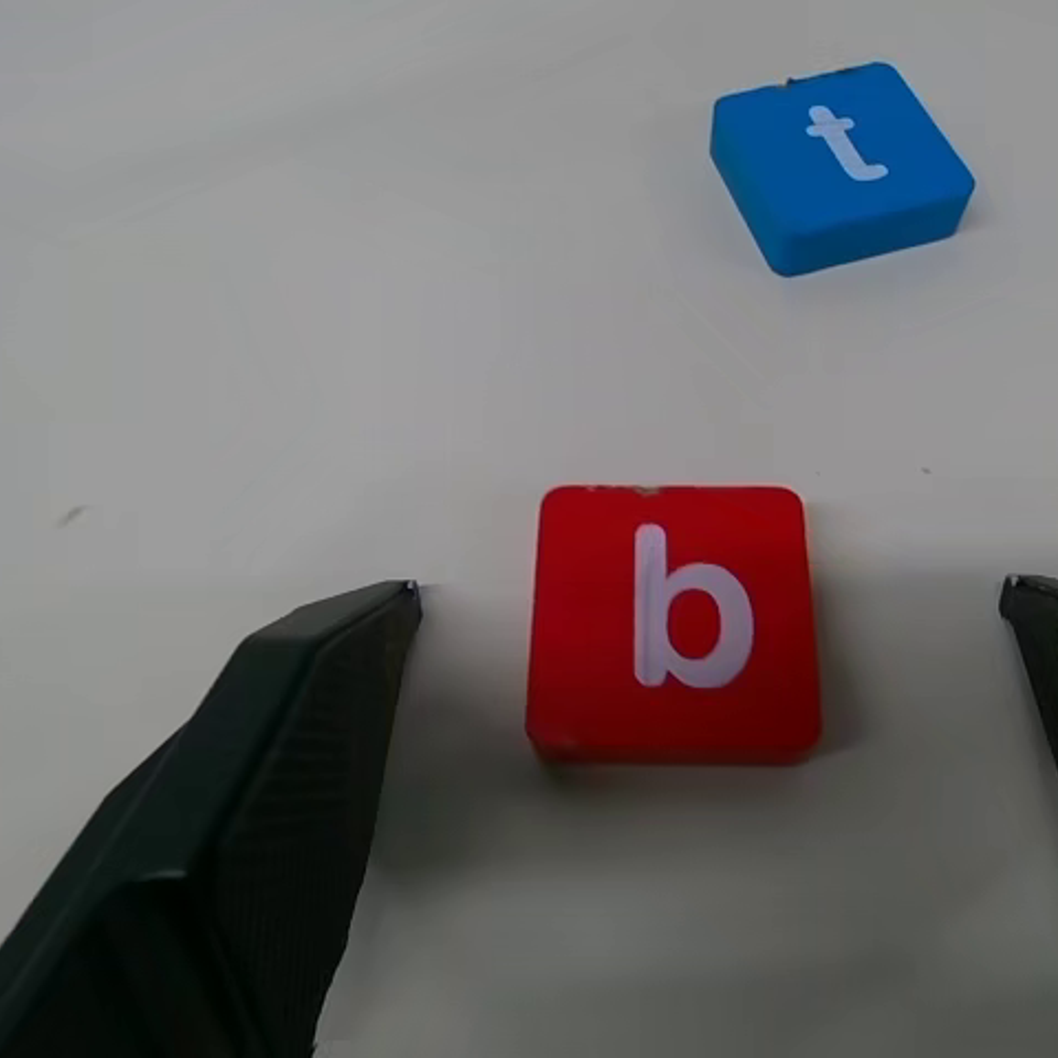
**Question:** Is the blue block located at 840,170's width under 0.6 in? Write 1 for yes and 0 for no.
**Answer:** 0

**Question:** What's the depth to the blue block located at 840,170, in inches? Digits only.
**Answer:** 4.9

